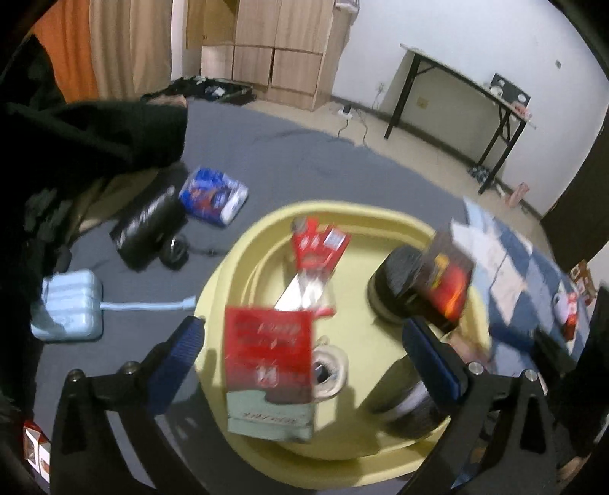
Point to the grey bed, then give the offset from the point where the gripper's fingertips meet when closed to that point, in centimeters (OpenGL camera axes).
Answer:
(289, 160), offset (-1.5, 16.8, -19.3)

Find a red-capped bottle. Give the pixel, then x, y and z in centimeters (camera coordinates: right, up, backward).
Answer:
(310, 263), at (0.8, -0.9, -18.4)

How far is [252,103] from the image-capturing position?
151.3 cm

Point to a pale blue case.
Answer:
(69, 310)

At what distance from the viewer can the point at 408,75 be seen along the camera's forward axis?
107.0 centimetres

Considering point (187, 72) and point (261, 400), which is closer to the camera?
point (261, 400)

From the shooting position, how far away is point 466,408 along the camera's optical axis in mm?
44

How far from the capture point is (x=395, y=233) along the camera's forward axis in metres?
0.25

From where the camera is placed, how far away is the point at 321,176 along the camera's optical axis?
31.5cm

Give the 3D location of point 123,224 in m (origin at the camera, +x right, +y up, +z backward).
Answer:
(-0.178, 0.027, -0.184)

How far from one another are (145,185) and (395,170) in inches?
15.19

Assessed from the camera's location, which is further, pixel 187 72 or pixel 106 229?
pixel 187 72

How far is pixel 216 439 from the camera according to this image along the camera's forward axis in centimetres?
14.0

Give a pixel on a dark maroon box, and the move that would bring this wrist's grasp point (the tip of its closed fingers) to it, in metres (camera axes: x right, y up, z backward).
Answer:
(447, 282), offset (0.125, 0.009, -0.039)

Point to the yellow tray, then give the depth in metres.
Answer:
(236, 263), 0.194 metres

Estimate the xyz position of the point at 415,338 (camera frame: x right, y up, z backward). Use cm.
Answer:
(5.0, -3.8, -8.8)

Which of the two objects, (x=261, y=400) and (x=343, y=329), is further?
(x=343, y=329)

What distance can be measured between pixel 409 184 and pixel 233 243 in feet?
0.95

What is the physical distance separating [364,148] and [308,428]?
41.4cm

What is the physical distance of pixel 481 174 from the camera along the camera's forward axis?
4.602 feet

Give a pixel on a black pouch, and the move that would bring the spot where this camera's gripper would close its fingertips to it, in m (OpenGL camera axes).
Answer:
(147, 229), offset (-0.154, 0.058, -0.068)

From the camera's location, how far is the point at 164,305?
0.19m

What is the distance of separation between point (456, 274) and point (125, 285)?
0.32 m
